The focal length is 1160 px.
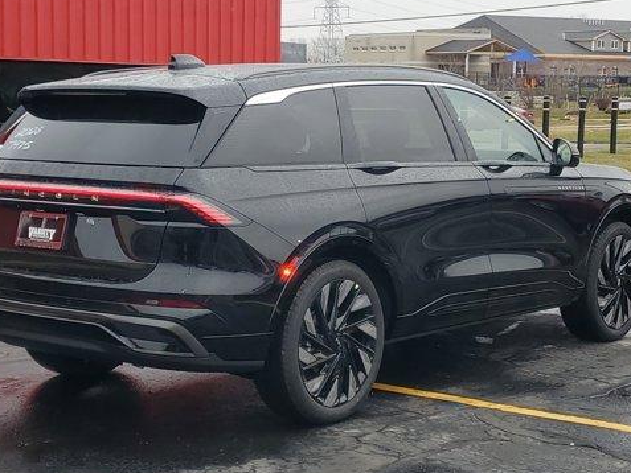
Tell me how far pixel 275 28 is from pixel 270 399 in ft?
58.2

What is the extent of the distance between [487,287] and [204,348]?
2.13m

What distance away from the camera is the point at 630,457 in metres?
5.40

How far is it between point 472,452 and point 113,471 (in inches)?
65.2

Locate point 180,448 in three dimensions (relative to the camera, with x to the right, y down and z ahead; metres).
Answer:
(-0.63, 0.99, 5.43)

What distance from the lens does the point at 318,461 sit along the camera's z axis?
5257 millimetres

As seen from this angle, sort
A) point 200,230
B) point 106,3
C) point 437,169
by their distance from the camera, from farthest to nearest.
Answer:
point 106,3 > point 437,169 > point 200,230

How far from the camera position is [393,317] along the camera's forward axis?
6176mm

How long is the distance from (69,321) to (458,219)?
7.59 feet

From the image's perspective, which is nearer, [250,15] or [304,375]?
[304,375]

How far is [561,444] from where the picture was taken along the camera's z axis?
18.3ft

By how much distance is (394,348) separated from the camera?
7.70m

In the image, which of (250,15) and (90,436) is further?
(250,15)

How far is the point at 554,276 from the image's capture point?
286 inches

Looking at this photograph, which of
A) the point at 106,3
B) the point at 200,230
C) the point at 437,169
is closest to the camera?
the point at 200,230

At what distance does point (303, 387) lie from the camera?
5590 millimetres

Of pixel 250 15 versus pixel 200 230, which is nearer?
pixel 200 230

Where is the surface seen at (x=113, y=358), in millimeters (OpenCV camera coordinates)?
(-920, 556, 5279)

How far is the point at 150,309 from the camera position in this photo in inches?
203

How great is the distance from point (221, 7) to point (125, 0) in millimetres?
2283

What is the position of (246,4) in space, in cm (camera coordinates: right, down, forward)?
(-130, -440, 2190)

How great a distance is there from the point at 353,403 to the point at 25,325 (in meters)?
1.67

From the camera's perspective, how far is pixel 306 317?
5.60 meters
